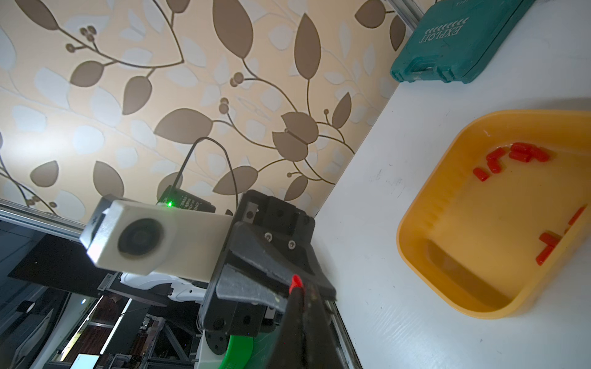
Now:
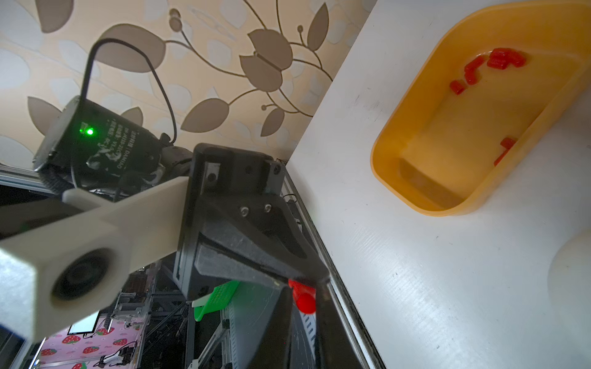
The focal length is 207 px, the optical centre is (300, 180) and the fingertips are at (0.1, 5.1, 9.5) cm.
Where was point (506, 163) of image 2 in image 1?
[552, 262]
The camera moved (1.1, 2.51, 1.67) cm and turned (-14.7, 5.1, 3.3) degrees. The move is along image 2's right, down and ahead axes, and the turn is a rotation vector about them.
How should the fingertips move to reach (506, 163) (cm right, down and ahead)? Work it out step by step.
Same point in image 1: (552, 262)
Lens distortion: small, but non-square pixels can throw off triangulation
Depth by eye ≈ 21.0 cm
Right of the camera = (x - centre x) × depth / focal length = (506 - 300) × 21.0 / 207 = 20.9 cm
Down from the camera = (y - centre y) × depth / focal length = (163 - 180) × 21.0 / 207 = -1.7 cm
From the fingertips = (right, down, depth) - fingertips = (20.9, -1.7, 21.0) - (0.1, 5.1, 9.5) = (20.8, -6.8, 11.5) cm
Is that point where the fingertips would close? no
